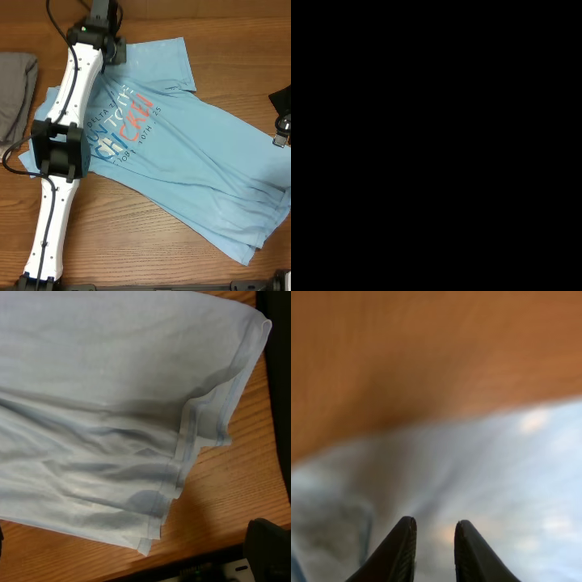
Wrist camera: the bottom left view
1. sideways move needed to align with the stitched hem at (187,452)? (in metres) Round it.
0.07 m to the right
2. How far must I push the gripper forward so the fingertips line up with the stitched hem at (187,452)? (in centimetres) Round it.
20 cm
